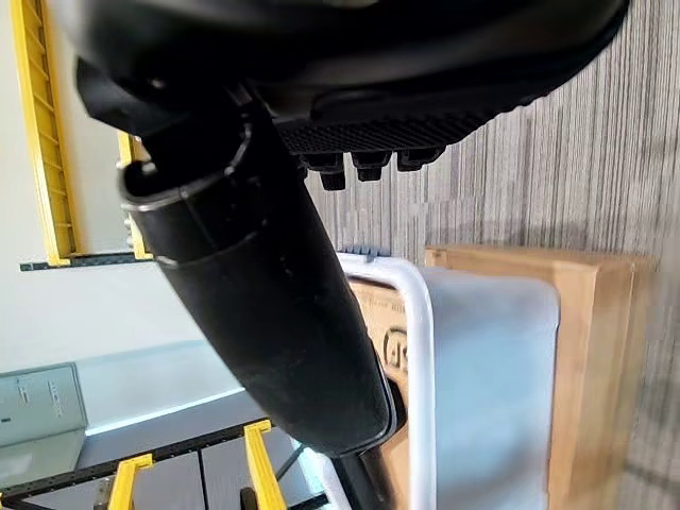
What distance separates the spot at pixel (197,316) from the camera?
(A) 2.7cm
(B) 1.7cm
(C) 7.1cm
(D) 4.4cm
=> (C)
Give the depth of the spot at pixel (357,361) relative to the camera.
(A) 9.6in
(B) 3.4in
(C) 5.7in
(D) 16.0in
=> (B)
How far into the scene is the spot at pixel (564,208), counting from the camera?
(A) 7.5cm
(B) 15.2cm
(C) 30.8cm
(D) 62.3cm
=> (D)
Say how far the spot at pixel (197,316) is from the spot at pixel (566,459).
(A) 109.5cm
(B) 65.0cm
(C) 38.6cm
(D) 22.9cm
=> (B)
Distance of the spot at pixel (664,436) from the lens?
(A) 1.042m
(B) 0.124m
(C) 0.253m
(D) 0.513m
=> (D)
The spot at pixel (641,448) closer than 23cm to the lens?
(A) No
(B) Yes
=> (A)
